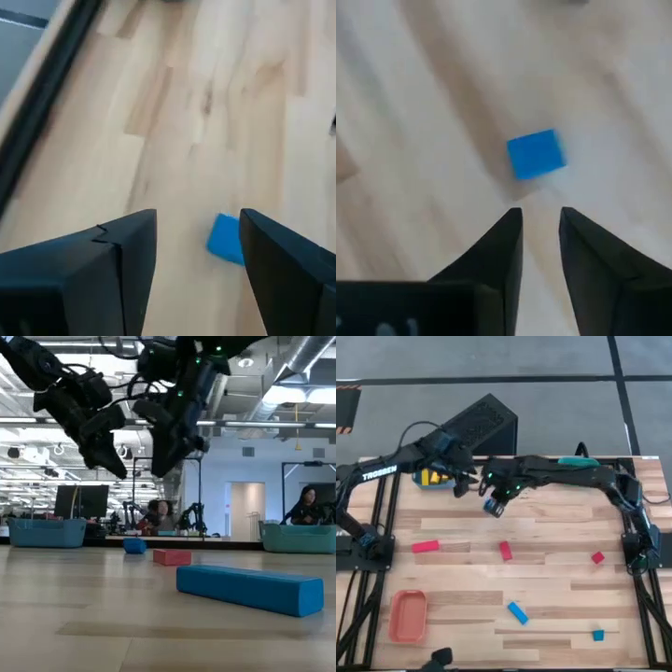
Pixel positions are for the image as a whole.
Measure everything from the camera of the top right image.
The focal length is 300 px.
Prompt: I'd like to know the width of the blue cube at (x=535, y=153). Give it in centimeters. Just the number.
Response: 4.2

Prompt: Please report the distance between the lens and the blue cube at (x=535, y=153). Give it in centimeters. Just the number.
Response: 24.0

